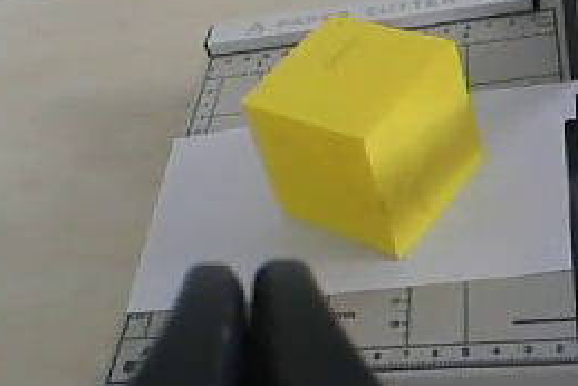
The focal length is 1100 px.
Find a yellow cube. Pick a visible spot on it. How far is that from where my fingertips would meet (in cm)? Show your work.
Where the fingertips would meet: at (247, 339), depth ≈ 12.0 cm
Yellow cube: at (362, 121), depth ≈ 38.5 cm
Forward = object depth - fingertip depth = 38.5 - 12.0 = 26.5 cm
Right of the fingertips ≈ 3.9 cm
Down from the fingertips ≈ -0.6 cm
Total distance = √(forward² + right² + down²) = √(26.5² + 3.9² + (-0.6)²) = 26.8 cm
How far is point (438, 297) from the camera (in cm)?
39.1
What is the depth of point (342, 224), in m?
0.424
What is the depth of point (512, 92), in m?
0.469
